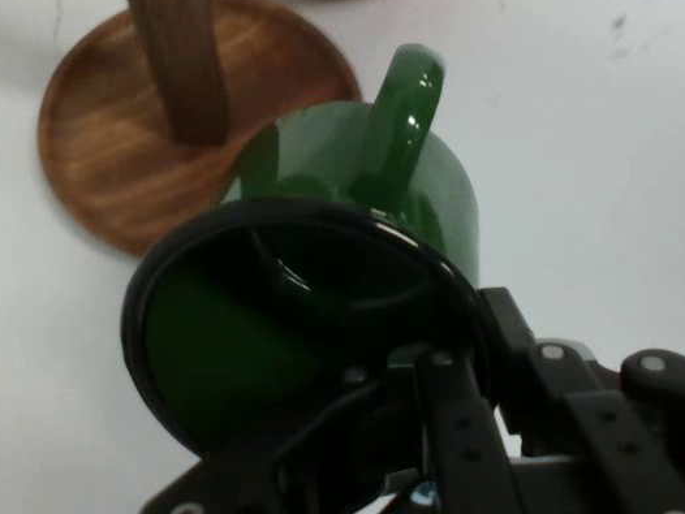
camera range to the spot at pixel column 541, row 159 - 375 mm
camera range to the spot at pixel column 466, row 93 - 387 mm
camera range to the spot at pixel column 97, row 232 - 326 mm
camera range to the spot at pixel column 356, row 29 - 397 mm
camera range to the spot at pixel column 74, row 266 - 342 mm
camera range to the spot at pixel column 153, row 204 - 330 mm
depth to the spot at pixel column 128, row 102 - 338 mm
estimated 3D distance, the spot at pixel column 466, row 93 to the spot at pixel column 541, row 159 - 49 mm
